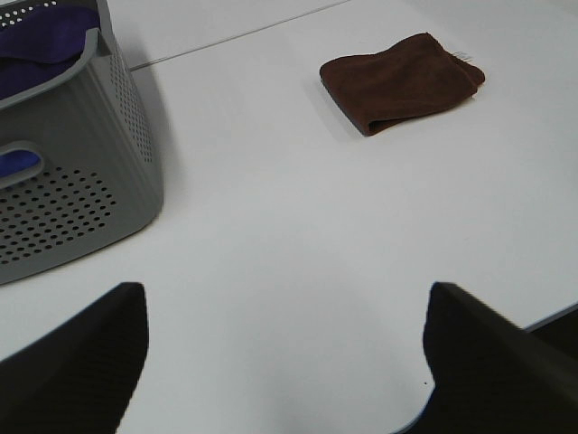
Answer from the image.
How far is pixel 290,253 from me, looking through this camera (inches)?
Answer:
17.0 inches
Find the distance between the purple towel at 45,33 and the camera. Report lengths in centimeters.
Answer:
52.9 centimeters
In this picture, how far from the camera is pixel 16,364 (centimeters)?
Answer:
7.8 centimeters
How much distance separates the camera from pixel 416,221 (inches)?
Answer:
17.1 inches
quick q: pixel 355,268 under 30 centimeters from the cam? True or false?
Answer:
false
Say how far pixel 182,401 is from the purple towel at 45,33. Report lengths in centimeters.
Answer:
44.3 centimeters
